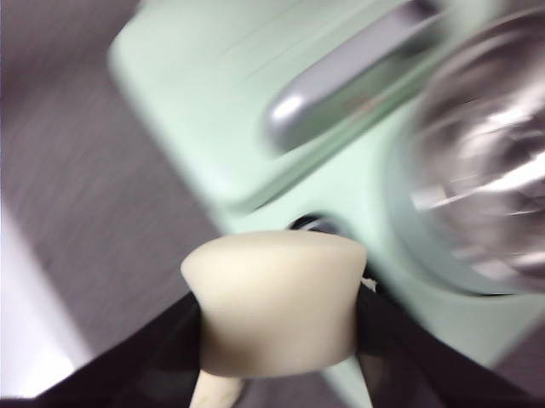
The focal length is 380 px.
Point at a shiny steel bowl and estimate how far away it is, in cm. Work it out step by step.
Location: (478, 155)
Opposite edges: (477, 35), (477, 273)
Span in pixels = 273 − 35 = 238 px
Real span ≈ 12.8 cm
Depth = focal length × real span ÷ span in pixels = 380 × 12.8 ÷ 238 = 20.4 cm
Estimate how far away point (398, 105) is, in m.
0.286
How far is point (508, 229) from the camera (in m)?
0.201
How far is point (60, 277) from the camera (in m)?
0.332
